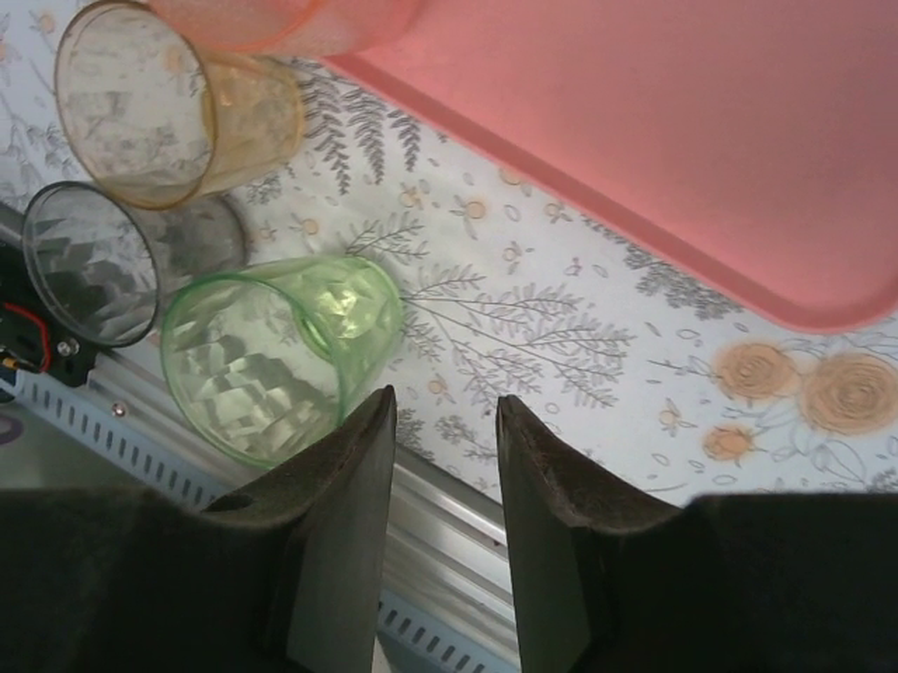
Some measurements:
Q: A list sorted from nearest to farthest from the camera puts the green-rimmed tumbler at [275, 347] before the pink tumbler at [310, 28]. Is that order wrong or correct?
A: wrong
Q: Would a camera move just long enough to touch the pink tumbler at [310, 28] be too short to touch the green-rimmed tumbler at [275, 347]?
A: yes
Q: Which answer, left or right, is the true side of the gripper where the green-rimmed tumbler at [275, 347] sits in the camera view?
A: left
